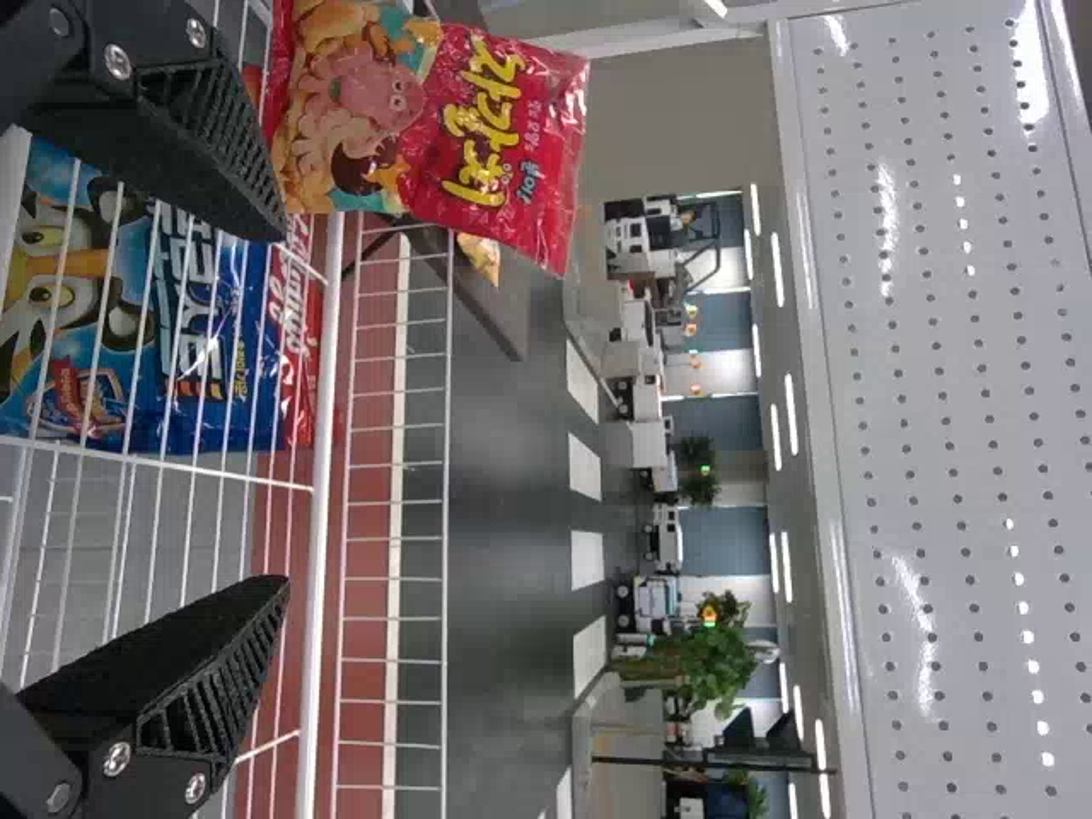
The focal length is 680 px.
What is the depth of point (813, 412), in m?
0.42
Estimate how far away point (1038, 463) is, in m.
0.39
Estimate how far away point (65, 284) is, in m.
0.43
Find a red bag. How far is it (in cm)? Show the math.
Position in the image: (400, 111)
Edge pixels: (266, 90), (579, 166)
Apparent span = √((579 - 266)² + (166 - 90)²) = 322 px
Real span ≈ 22.2 cm
Distance = focal length · real span / apparent span = 680 · 22.2 / 322 = 46.9 cm
